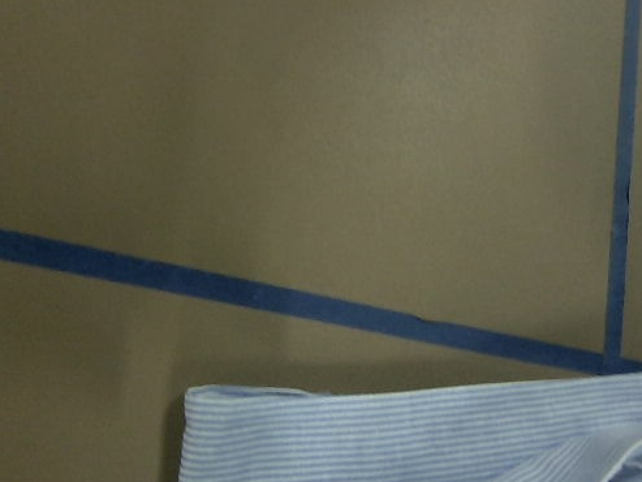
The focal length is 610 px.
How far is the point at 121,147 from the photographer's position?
0.217 meters

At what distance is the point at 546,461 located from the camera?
23.2 cm

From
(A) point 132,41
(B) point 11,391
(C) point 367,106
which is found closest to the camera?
(B) point 11,391

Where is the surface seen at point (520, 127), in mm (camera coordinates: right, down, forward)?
(89, -51, 269)

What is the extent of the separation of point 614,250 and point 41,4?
0.259m

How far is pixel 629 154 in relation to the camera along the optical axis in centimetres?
28.6

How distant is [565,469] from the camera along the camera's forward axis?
22.9 centimetres

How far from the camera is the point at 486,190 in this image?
26.1cm

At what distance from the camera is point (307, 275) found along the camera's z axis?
0.233 meters

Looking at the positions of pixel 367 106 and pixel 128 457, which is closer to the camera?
pixel 128 457

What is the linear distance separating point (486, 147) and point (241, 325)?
0.130 metres

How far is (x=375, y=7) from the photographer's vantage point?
0.254 m

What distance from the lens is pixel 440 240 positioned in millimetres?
252

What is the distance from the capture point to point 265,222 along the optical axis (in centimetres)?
23.0

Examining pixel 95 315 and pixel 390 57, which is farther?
pixel 390 57

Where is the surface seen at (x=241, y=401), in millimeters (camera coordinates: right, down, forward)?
(-27, 55, 209)

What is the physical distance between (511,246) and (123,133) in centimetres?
16.5

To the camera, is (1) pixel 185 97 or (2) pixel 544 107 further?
(2) pixel 544 107

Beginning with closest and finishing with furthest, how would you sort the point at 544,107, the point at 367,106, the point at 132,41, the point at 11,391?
the point at 11,391 < the point at 132,41 < the point at 367,106 < the point at 544,107

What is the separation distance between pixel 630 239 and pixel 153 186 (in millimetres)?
216

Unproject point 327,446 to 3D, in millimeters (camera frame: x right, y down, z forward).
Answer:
(2, 72, 214)

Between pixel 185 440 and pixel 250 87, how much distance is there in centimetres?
13.1
